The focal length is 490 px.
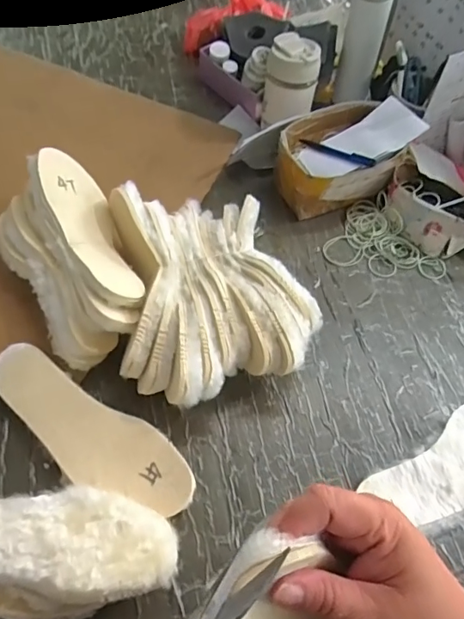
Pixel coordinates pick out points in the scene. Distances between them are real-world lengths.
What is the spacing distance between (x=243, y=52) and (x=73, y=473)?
0.737 meters

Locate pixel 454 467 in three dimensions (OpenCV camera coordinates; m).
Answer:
(0.244, 0.173, 0.539)

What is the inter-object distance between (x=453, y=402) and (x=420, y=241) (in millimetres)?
249

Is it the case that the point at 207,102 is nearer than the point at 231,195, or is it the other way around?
the point at 231,195

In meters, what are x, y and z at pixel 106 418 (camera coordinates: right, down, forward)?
(-0.139, 0.120, 0.541)

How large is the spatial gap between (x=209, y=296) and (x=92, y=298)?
0.130 metres

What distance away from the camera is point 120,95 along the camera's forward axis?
866 millimetres

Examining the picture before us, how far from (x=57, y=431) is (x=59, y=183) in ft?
0.990

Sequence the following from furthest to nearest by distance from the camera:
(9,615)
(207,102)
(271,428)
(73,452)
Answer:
(207,102)
(271,428)
(73,452)
(9,615)

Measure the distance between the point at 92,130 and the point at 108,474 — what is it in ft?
1.918

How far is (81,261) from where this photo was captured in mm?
561

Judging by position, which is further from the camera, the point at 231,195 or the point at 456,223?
the point at 231,195

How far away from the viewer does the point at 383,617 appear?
23.3 centimetres

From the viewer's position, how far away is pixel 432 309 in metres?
0.681

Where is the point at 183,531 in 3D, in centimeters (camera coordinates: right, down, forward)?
(-4.9, 22.6, 49.9)

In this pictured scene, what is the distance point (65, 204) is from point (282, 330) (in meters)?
0.308

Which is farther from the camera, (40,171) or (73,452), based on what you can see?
(40,171)

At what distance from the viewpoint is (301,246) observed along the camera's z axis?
73.3cm

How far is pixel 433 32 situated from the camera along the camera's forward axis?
818 mm

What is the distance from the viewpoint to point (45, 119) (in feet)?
2.708

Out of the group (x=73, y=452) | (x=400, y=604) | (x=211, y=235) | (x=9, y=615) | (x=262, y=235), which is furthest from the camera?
(x=262, y=235)

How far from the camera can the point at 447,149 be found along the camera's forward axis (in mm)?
825

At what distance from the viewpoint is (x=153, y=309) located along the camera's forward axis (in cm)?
54.8
